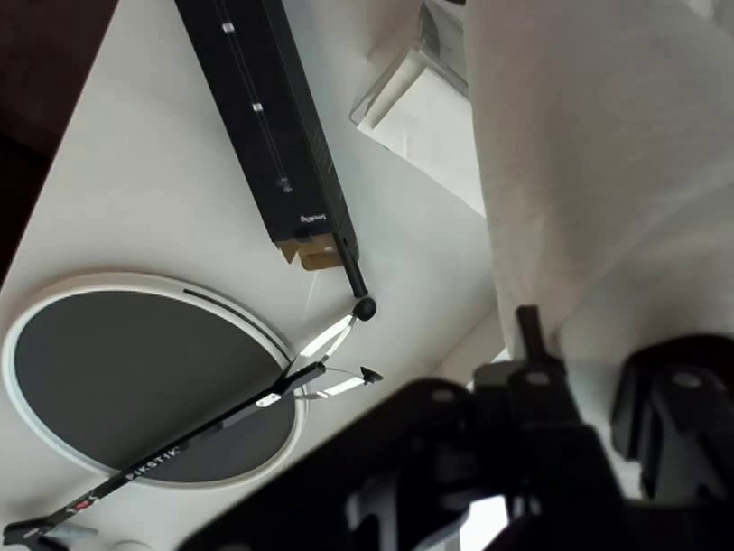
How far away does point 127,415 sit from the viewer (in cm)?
110.4

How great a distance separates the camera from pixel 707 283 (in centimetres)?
13.2

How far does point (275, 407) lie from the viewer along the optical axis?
106.6 cm

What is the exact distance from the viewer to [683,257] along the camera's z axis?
132mm

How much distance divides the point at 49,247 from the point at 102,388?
0.242m

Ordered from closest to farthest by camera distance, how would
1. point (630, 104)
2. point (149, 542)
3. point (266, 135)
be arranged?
point (630, 104) < point (266, 135) < point (149, 542)

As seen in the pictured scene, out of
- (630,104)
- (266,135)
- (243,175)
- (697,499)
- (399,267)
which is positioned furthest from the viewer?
(399,267)

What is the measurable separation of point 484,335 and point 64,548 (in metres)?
0.961

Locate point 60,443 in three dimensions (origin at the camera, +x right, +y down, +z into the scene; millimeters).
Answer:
(-497, 277, 1153)

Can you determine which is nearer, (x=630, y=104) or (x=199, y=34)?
(x=630, y=104)

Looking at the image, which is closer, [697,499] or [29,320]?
[697,499]

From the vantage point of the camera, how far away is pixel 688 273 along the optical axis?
0.434 ft

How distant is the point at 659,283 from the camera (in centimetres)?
13.3

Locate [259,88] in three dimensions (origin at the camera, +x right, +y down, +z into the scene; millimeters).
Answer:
(-112, -199, 732)

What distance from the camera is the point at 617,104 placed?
0.519 feet

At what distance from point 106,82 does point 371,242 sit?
0.366m

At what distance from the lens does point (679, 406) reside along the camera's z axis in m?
0.111

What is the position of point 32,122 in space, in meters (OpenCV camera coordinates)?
(-0.821, -0.380, 1.774)

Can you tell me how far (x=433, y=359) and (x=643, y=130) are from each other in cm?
89.4

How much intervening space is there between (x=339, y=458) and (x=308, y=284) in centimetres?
85.7

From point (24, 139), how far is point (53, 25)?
0.319 m

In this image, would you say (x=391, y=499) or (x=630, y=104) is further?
(x=630, y=104)

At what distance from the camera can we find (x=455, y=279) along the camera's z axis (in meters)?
0.938
